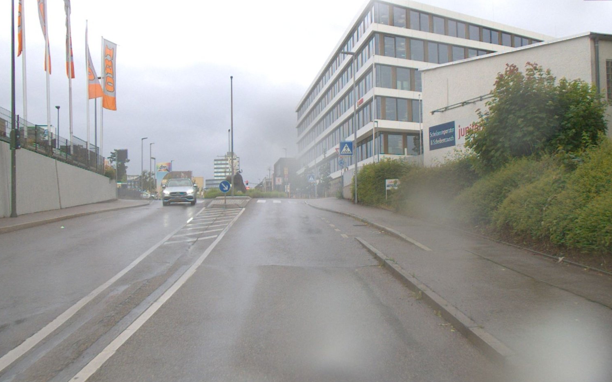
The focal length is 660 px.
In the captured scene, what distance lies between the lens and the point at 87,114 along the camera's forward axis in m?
38.8

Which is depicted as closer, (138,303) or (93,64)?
(138,303)

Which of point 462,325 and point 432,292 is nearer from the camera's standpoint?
point 462,325

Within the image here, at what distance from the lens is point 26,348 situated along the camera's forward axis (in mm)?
6022

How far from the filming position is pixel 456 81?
27872 millimetres

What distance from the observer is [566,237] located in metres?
11.2

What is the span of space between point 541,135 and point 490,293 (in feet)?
34.8

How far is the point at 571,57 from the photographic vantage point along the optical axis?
21933 millimetres

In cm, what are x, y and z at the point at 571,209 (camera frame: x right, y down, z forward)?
(449, 30, 1124)

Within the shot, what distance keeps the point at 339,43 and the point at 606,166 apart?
1026 inches

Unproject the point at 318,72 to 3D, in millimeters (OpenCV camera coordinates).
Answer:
(673, -6275, 36422)

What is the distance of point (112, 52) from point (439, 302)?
39.8 m

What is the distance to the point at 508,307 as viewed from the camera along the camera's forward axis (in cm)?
728

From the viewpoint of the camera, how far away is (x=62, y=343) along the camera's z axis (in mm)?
6201

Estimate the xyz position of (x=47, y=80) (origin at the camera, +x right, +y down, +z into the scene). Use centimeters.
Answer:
(-1217, -495, 3078)

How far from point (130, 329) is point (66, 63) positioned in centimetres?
3119

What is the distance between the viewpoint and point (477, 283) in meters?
8.94

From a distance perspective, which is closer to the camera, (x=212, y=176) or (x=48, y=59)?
(x=48, y=59)

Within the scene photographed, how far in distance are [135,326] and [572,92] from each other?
15.9 meters

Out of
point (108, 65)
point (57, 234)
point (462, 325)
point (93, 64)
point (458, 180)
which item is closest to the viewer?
point (462, 325)

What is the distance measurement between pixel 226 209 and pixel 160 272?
21159 millimetres

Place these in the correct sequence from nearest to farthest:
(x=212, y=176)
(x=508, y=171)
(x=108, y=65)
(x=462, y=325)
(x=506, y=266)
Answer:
(x=462, y=325)
(x=506, y=266)
(x=508, y=171)
(x=212, y=176)
(x=108, y=65)

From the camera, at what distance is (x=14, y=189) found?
73.5 ft
